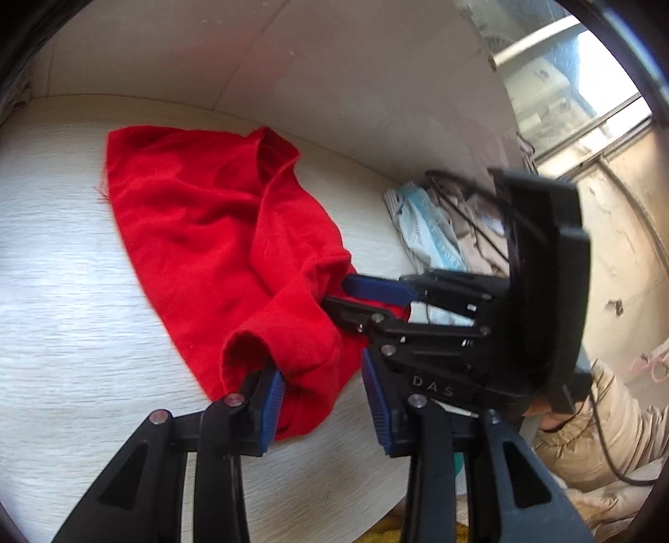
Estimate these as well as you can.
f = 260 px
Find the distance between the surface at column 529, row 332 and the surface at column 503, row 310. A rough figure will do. About 1 inch
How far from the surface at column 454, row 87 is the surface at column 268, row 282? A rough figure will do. About 14 inches
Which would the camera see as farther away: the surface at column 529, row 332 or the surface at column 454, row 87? The surface at column 454, row 87
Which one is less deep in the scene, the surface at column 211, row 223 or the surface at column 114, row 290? The surface at column 114, row 290
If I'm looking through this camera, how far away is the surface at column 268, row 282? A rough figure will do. About 6 inches
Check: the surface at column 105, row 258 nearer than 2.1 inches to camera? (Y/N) N
